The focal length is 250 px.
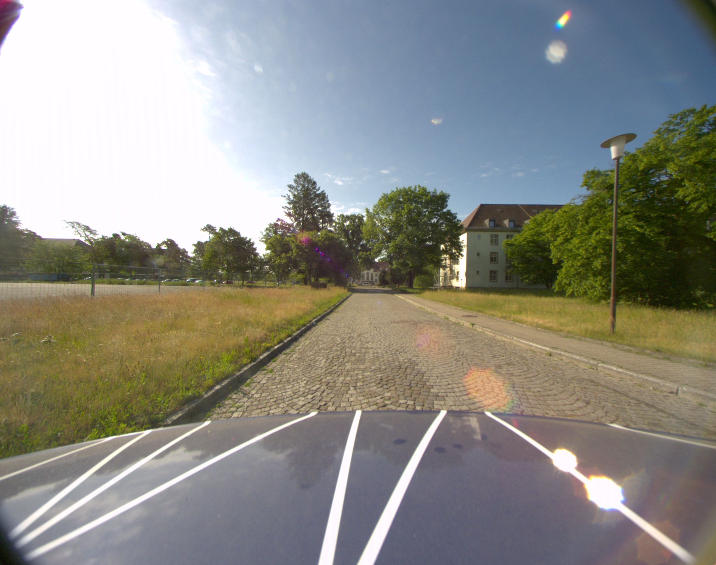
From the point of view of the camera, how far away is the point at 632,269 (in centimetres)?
1325

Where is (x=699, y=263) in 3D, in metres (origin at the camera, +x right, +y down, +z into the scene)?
(19.35, -1.25, 14.33)

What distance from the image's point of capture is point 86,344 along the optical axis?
483cm

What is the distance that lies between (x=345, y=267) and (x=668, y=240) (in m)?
38.1

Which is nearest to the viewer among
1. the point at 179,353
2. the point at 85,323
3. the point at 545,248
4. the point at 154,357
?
the point at 154,357

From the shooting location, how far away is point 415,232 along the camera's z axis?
40.6 m

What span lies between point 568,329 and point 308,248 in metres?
42.3

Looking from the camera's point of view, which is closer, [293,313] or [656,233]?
[293,313]

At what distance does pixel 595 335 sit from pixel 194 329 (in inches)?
423

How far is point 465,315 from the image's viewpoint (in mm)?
13077

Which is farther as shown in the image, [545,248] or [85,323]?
[545,248]

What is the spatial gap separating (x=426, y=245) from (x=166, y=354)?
45.6 metres

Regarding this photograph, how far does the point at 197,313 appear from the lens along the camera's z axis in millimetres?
8003

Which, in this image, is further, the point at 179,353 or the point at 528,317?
the point at 528,317

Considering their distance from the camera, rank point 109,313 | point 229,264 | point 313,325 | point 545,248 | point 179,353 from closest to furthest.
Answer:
point 179,353
point 109,313
point 313,325
point 545,248
point 229,264

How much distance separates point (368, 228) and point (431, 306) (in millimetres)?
26288

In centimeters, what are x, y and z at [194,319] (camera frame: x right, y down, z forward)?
(-472, 98, 719)

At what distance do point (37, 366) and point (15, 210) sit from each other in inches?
4502

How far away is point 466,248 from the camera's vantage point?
4816cm

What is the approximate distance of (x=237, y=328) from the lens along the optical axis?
6589mm

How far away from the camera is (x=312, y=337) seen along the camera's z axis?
7.97 metres

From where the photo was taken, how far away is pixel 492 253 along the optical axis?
47908mm

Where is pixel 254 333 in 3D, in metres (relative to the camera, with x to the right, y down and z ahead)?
(-2.91, 1.33, 6.98)
